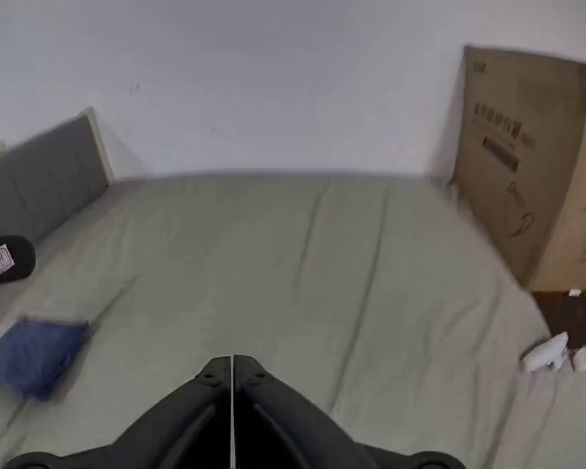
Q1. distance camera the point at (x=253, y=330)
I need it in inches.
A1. approximately 18.9 in

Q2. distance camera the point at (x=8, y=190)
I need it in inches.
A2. approximately 23.7 in

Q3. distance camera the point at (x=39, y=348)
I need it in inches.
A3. approximately 14.0 in

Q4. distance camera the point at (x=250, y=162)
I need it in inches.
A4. approximately 43.9 in

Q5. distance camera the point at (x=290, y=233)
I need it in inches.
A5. approximately 28.5 in

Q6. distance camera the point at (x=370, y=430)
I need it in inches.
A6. approximately 13.1 in

